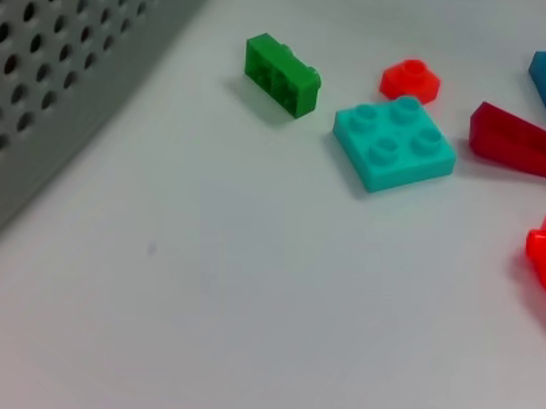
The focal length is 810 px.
* **approx. length of the green block:** 3.4cm.
* **the green block est. width:** 1.7cm.
